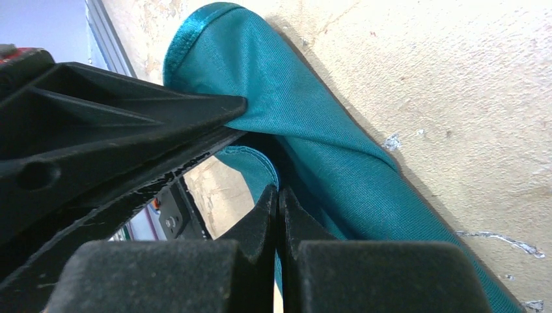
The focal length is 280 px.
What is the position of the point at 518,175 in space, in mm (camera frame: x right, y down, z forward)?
(73, 4, 86)

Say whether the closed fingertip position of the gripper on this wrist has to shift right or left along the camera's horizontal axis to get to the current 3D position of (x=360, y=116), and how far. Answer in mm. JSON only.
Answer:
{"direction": "right", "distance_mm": 36}

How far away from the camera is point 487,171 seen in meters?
0.092

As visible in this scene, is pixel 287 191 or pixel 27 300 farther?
pixel 287 191

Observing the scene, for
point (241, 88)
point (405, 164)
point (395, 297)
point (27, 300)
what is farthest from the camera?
point (241, 88)

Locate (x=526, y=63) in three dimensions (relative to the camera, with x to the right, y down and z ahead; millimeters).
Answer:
(69, -27, 78)

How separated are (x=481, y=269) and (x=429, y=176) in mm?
36

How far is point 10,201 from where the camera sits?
0.242ft

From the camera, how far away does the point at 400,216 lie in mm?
104

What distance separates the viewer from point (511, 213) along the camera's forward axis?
0.294ft

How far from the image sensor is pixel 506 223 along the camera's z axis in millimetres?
91

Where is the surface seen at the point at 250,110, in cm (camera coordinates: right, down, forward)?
(-1.4, -2.3, 12.8)

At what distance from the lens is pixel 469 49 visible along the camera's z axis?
3.45 inches

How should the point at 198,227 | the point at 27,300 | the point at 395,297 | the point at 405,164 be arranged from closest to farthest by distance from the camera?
the point at 395,297, the point at 27,300, the point at 405,164, the point at 198,227

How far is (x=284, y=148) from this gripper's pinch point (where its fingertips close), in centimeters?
2.4

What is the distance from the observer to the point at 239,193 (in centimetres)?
22.4

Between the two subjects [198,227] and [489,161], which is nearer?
[489,161]

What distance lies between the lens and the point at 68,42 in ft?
1.584

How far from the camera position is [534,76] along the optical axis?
7.8 cm

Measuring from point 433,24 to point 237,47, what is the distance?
8.4 centimetres

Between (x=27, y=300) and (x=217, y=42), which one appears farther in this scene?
(x=217, y=42)

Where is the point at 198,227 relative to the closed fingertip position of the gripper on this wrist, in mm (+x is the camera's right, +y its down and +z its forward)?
(-87, 57, 155)

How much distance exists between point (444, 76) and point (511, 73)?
0.060 ft

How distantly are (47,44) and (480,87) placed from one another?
61.3 centimetres

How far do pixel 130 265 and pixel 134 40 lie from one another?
36.7cm

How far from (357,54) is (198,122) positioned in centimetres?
7.1

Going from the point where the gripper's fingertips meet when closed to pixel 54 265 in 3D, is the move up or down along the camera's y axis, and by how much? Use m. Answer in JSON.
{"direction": "down", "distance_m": 0.018}
